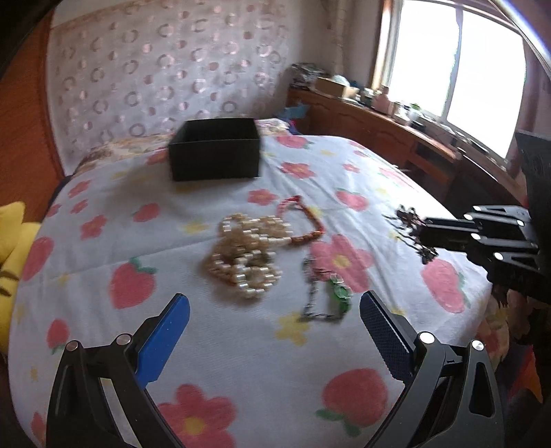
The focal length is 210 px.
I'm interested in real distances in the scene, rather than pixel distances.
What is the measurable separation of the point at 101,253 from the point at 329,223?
10.01 inches

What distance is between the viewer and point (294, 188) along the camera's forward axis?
276 millimetres

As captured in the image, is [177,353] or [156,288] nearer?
[177,353]

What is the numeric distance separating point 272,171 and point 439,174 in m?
1.205

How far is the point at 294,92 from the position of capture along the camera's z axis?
1.847 m

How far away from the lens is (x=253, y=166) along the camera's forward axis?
10.77 inches

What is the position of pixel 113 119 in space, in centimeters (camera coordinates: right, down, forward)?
(-146.8, -104.4, 128.7)

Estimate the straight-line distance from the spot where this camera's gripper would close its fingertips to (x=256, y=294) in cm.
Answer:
3.2

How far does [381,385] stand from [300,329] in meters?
0.078

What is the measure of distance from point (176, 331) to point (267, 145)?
0.367m

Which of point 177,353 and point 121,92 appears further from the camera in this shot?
point 121,92

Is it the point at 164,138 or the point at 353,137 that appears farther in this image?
the point at 353,137

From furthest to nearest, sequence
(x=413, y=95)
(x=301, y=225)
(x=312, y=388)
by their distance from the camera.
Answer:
(x=413, y=95) > (x=301, y=225) > (x=312, y=388)

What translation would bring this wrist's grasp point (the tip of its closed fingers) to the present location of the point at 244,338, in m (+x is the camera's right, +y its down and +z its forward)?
(-0.021, 0.037, 0.003)

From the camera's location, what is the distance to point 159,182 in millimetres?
263

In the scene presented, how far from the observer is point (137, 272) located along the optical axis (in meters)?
0.159

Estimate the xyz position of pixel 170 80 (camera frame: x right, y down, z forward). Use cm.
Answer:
(-93.3, -137.4, 134.2)

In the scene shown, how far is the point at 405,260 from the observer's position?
202mm

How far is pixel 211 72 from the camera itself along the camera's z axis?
1469mm

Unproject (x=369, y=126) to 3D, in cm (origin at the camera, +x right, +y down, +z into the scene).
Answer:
(68.8, -78.7, 128.9)

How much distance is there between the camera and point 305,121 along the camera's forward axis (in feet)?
5.854

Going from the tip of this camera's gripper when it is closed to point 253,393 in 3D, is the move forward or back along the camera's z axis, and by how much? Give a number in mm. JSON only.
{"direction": "back", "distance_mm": 25}

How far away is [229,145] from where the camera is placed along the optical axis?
0.244 m

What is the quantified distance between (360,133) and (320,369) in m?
1.647

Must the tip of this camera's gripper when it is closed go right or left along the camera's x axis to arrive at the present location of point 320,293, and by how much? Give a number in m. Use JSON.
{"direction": "right", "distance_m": 0.038}

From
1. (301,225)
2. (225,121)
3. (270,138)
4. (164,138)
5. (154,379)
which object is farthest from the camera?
(164,138)

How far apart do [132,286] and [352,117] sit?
173.2cm
